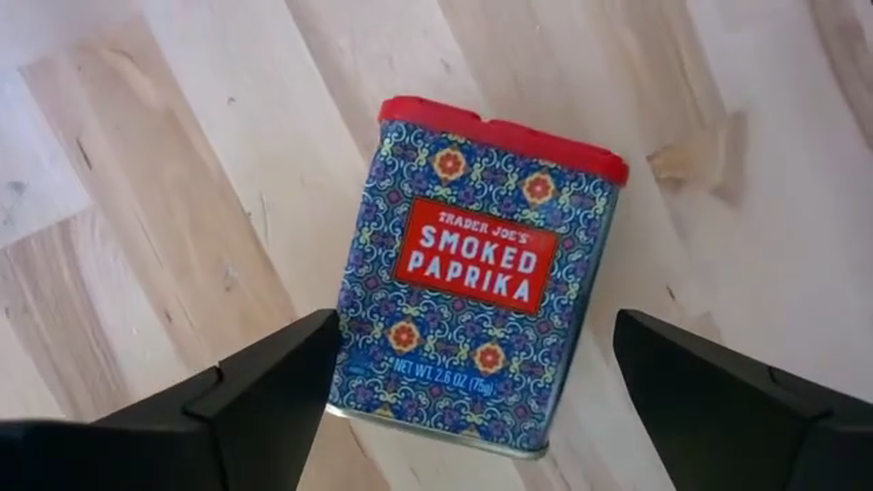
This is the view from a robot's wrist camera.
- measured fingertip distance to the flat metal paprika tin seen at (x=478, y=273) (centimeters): 1.3
